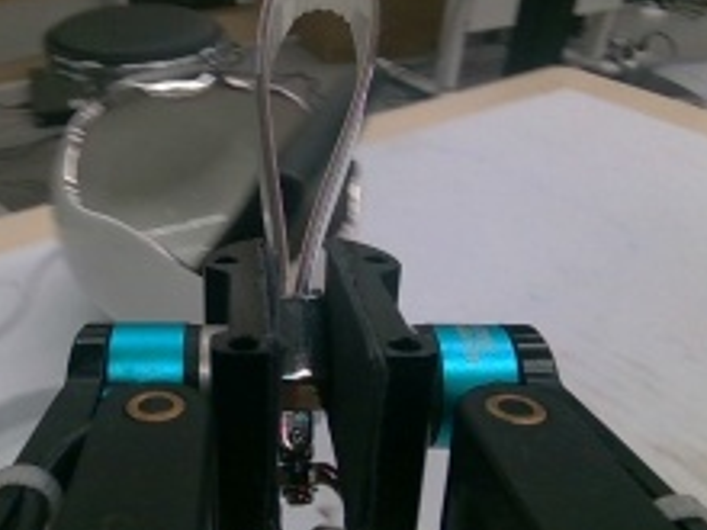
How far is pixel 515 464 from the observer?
0.067 m

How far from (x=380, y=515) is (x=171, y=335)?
3.5cm

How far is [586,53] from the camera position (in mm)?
2737

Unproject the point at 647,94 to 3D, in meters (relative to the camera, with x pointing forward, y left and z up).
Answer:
(0.722, -0.273, 0.160)

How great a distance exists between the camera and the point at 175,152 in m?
0.346

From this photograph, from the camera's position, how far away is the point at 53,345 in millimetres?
302

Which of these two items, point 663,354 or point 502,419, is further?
point 663,354

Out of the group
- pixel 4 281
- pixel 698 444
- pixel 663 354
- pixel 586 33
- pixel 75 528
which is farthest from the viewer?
pixel 586 33

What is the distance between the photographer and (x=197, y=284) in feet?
0.856

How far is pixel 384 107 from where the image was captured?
2.291m

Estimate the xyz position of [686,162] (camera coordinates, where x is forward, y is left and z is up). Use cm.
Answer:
(57.3, -24.4, 7.6)

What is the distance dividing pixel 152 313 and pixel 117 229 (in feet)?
0.131

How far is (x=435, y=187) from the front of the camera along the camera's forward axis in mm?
501

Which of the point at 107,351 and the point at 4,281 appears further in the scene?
the point at 4,281

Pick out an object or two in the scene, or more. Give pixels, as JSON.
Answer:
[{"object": "keychain strap", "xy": [313, 104]}]

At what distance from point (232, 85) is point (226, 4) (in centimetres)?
263.6

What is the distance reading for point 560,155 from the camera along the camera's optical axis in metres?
0.564
